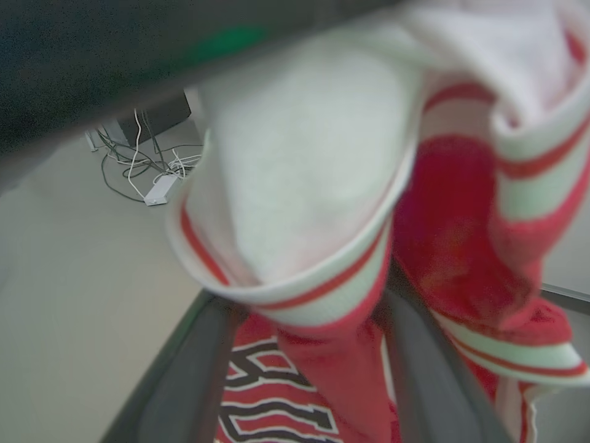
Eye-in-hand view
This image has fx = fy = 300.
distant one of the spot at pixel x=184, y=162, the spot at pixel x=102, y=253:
The spot at pixel x=184, y=162
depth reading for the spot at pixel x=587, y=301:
0.57 meters
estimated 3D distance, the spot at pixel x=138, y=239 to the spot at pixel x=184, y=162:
0.51 meters
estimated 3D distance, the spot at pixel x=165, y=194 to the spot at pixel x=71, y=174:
0.76 meters
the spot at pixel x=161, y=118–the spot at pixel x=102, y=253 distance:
1.13 meters
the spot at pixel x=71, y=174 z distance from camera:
1.60 meters
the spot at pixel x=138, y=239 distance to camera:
1.07 meters
